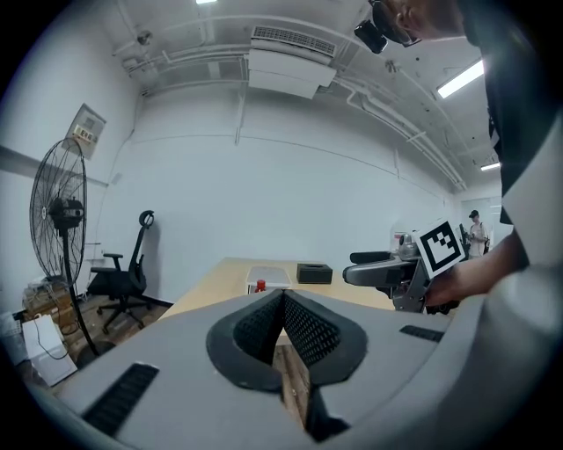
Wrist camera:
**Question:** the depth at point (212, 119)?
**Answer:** 1.26 meters

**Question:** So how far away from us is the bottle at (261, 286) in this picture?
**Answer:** 0.44 meters

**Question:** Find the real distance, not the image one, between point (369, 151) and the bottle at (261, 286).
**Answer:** 2.26 meters

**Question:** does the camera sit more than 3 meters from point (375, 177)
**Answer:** no

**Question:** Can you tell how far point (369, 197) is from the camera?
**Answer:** 1.61 meters

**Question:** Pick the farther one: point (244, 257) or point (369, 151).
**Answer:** point (369, 151)

